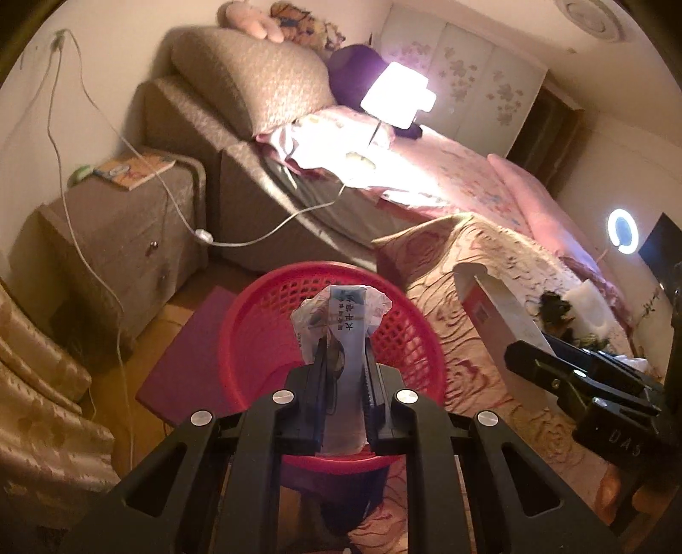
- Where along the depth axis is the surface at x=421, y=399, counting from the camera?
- 7.5 cm.
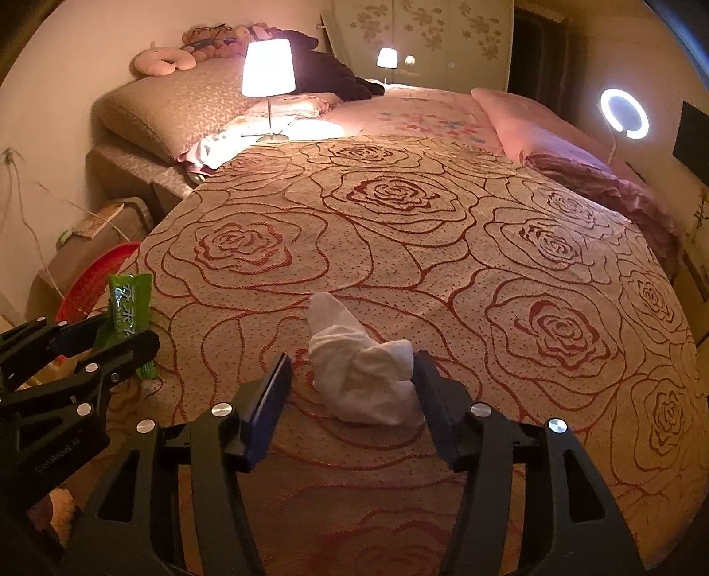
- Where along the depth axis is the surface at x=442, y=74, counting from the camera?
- 242.4 cm.
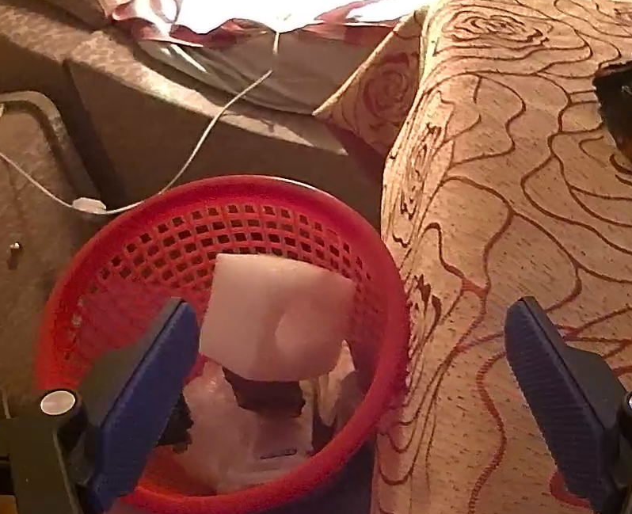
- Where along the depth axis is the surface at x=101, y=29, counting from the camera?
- 74.9 cm.
